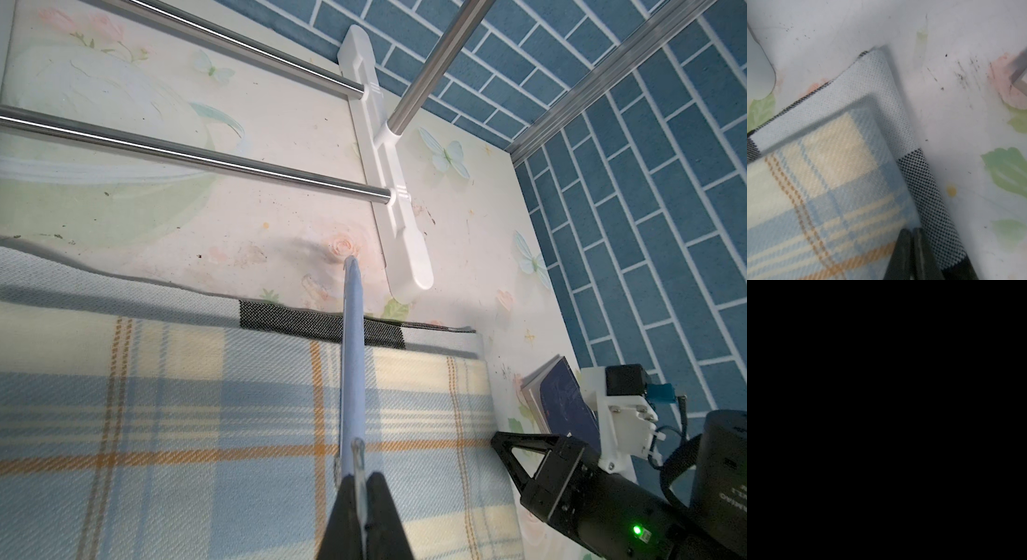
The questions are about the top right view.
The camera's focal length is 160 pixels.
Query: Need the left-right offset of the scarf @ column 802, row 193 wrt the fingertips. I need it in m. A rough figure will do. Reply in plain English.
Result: The side-to-side move that centers the gripper on the scarf @ column 802, row 193 is 0.07 m to the left.
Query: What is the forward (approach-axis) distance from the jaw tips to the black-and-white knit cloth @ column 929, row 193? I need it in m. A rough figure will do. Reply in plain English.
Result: The remaining forward travel before the fingers are even with the black-and-white knit cloth @ column 929, row 193 is 0.02 m.
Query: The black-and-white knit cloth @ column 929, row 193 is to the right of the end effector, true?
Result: yes
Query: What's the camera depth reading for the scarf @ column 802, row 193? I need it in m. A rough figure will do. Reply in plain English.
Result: Relative to the camera, the scarf @ column 802, row 193 sits at a depth of 0.10 m.
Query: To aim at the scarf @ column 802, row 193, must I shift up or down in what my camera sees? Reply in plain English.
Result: To point straight at the scarf @ column 802, row 193, the robot's hand shifts in its camera picture up.
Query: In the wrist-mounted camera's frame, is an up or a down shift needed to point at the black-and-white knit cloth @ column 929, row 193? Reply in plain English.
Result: In the camera picture, the jaws need to travel toward the black-and-white knit cloth @ column 929, row 193 by going up.
